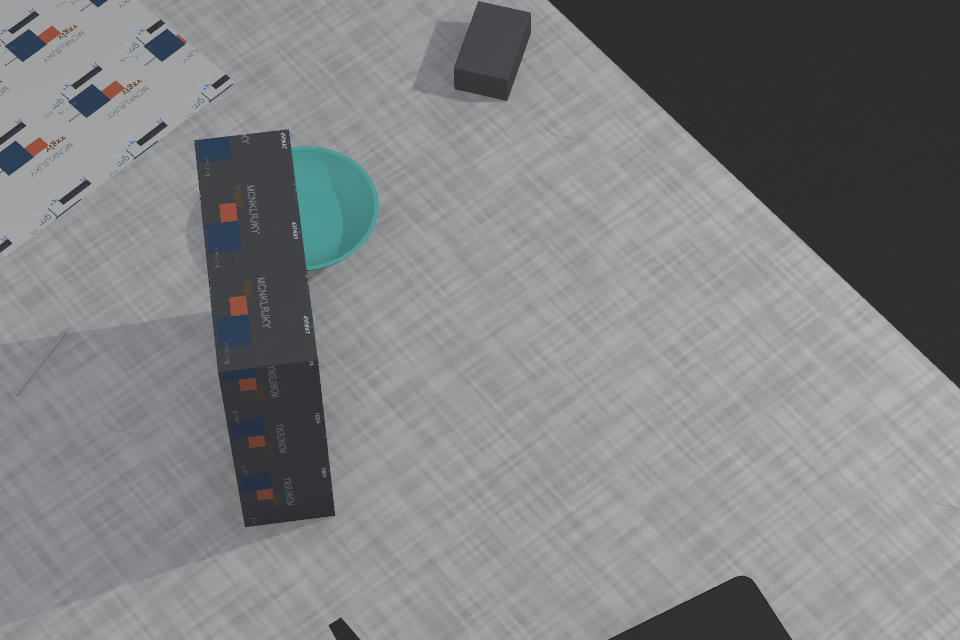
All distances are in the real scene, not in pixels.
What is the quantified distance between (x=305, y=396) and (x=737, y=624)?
1.004 ft

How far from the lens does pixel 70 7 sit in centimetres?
188.6

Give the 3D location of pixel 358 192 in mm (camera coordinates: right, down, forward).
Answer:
(-83, -87, 1784)

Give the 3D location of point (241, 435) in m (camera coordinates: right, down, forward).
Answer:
(-0.142, 0.069, 1.562)

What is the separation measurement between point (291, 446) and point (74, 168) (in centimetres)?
33.6

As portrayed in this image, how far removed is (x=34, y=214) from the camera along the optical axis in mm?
1789

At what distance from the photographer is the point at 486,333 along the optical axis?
5.697 ft

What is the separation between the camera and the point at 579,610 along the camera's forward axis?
5.340 ft

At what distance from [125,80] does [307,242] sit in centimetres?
19.5

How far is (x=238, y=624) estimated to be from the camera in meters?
1.62

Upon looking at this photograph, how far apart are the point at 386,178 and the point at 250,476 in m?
0.29

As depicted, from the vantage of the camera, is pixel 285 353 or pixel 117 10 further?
pixel 117 10

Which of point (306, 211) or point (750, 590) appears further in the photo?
point (306, 211)

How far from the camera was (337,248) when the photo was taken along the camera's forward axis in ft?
5.80

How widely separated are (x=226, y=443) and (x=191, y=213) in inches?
7.24

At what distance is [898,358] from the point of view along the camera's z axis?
1724 mm

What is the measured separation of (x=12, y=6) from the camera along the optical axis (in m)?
1.89

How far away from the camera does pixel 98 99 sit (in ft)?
6.04

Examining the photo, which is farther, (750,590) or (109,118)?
(109,118)

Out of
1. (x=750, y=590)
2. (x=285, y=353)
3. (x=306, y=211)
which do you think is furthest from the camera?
(x=306, y=211)

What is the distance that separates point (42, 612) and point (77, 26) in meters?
0.46

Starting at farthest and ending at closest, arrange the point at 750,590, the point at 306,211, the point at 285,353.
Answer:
the point at 306,211, the point at 750,590, the point at 285,353

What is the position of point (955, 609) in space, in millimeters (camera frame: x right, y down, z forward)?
(296, 180, 1627)
